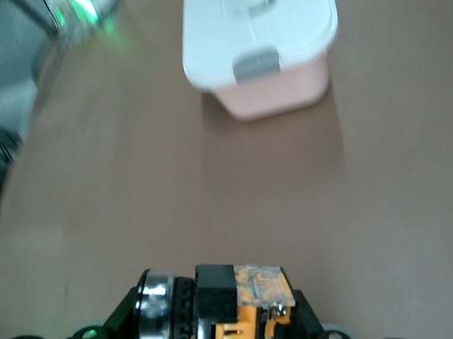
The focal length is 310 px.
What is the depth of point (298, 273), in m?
0.472
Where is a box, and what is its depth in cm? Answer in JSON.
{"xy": [255, 47], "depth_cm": 46.0}
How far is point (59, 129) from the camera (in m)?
0.790
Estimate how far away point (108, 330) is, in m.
0.117
